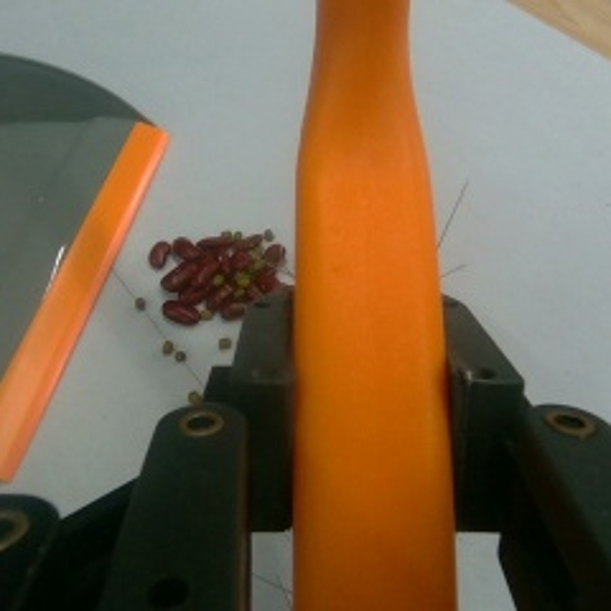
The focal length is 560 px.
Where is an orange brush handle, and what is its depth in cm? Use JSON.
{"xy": [372, 518], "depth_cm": 7.4}
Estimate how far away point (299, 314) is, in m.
0.089
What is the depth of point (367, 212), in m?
0.092
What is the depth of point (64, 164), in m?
0.259
